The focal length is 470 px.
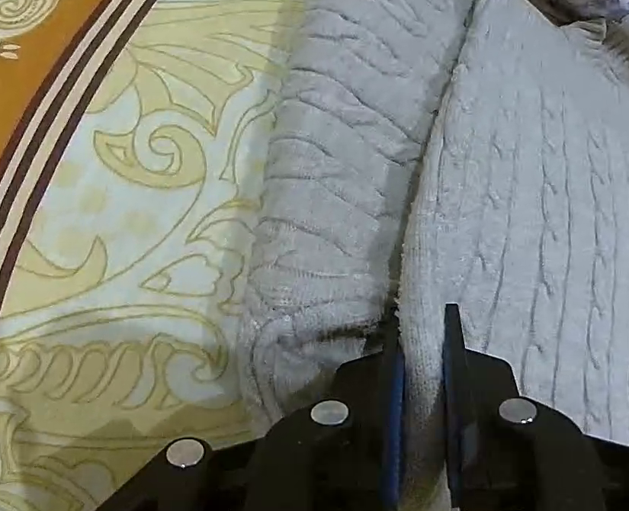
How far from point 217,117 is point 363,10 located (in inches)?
2.31

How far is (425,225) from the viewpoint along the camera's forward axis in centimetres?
12.8

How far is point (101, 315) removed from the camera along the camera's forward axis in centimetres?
10.7

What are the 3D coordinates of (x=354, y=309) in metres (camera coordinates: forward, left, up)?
(0.114, -0.010, -0.013)

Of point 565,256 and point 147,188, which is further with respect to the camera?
point 565,256

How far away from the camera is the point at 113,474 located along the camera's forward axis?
98 mm

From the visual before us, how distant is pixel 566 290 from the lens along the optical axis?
0.490 feet

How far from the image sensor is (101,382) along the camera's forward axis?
102 millimetres

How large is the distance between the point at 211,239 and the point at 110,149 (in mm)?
38

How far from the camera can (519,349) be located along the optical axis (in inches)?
5.27

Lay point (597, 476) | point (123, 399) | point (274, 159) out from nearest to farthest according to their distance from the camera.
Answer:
point (597, 476), point (123, 399), point (274, 159)

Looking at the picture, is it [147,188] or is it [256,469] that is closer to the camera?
[256,469]

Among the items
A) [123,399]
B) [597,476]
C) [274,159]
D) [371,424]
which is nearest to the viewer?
[597,476]

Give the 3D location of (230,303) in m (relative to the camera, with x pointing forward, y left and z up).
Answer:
(0.123, 0.022, -0.013)

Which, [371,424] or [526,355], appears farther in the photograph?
[526,355]

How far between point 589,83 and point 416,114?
0.14 meters

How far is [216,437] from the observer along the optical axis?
0.11 meters

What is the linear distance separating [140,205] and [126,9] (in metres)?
0.07

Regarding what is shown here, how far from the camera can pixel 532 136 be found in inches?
6.61

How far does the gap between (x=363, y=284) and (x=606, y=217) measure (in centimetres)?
12.4

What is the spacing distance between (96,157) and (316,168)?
0.200ft

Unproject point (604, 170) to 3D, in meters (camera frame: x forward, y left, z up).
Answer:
(0.182, -0.130, 0.037)

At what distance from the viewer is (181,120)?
13.0 cm
